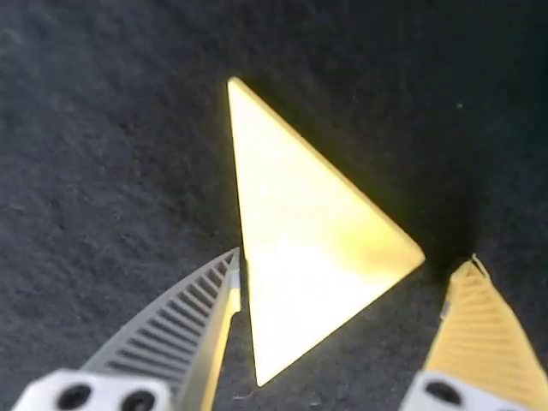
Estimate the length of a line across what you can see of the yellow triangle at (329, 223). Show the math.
Physical size ≈ 4.0 cm
Opposite edges: (243, 232), (387, 218)
Size in the image = sqrt((387 - 243)^2 + (232 - 218)^2) = 145 px
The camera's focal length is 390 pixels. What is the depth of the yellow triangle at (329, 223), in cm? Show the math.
Distance from the camera = focal length * physical size / size in the image = 390 * 4.0 / 145 = 10.8 cm
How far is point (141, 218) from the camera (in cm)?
11.1
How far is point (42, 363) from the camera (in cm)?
13.9
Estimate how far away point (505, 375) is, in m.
0.079
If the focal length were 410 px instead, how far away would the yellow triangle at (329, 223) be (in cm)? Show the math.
Distance from the camera = focal length * physical size / size in the image = 410 * 4.0 / 145 = 11.3 cm
